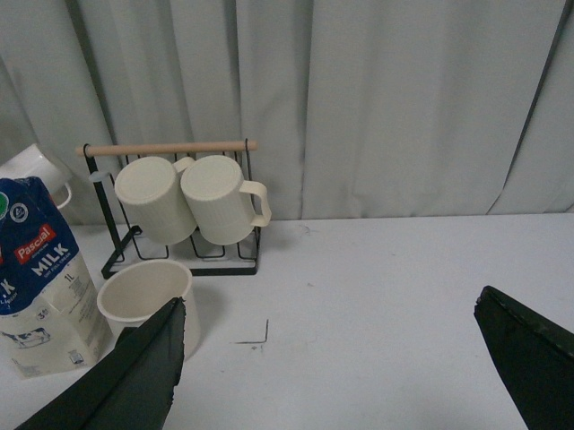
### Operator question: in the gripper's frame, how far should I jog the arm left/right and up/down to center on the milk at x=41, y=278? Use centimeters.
left: 23.0, down: 13.6

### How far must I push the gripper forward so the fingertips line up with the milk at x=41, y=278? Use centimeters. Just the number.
17.3

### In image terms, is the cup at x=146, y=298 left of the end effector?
yes

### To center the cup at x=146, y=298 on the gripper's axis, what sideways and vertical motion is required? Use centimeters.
left: 17.4, down: 22.0

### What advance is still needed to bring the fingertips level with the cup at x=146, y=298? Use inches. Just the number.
9.4

